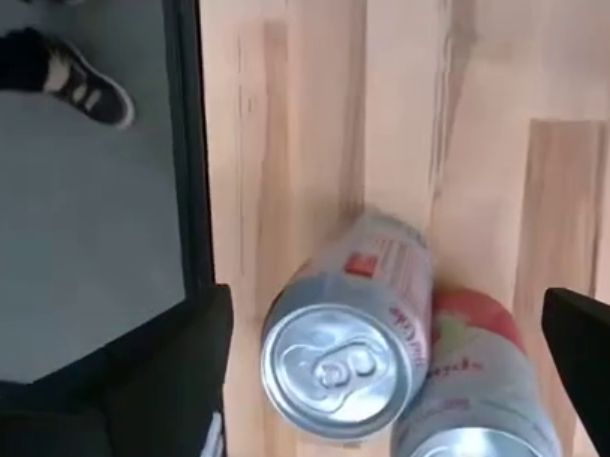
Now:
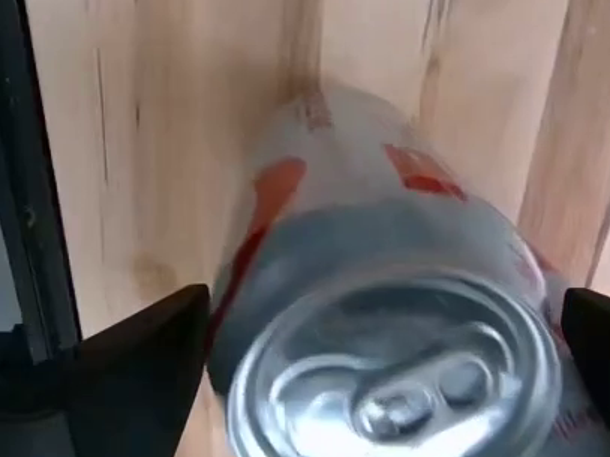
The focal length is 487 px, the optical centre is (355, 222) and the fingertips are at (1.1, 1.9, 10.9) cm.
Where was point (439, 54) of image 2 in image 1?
[441, 188]
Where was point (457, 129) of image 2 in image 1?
[459, 234]
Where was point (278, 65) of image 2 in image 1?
[339, 202]
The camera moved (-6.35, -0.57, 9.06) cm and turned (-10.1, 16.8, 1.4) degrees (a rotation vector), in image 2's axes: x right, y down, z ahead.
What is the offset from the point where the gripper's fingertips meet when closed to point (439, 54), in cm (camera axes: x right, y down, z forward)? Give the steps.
Same point in image 1: (441, 188)
Lens distortion: small
With the camera's turn undone = (441, 188) rotated by (10.1, -16.8, -1.4) degrees = (295, 99)
Shift in x = 295 - 439 = -144 px
Pixels from centre = 295 - 355 = -60 px
Depth = (focal length * move right - pixels from centre * move ahead) / shift = (487 * (-6.35) - (-60) * 9.06) / (-144) = (-3092.45 - (-543.6)) / (-144) = -2548.85 / (-144) = 17.7 cm
Right of the camera = (x - centre x) * depth / focal length = (439 - 355) * 17.7 / 487 = 3.1 cm
Down from the camera = (y - centre y) * depth / focal length = (54 - 222) * 17.7 / 487 = -6.1 cm
From the fingertips = (right, down, depth) - fingertips = (3.1, -6.1, 17.7) - (1.1, 1.9, 10.9) = (2.0, -8.0, 6.8) cm
Between the fingers? no
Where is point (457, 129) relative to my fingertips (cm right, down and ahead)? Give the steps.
Same point in image 1: (459, 234)
Lens distortion: small
With the camera's turn undone = (459, 234) rotated by (10.1, -16.8, -1.4) degrees = (314, 147)
Shift in x = 314 - 457 = -143 px
Pixels from centre = 314 - 355 = -41 px
Depth = (focal length * move right - pixels from centre * move ahead) / shift = (487 * (-6.35) - (-41) * 9.06) / (-143) = (-3092.45 - (-371.46)) / (-143) = -2720.99 / (-143) = 19.0 cm
Right of the camera = (x - centre x) * depth / focal length = (457 - 355) * 19.0 / 487 = 4.0 cm
Down from the camera = (y - centre y) * depth / focal length = (129 - 222) * 19.0 / 487 = -3.6 cm
From the fingertips = (right, down, depth) - fingertips = (4.0, -3.6, 19.0) - (1.1, 1.9, 10.9) = (2.9, -5.5, 8.1) cm
Between the fingers? no
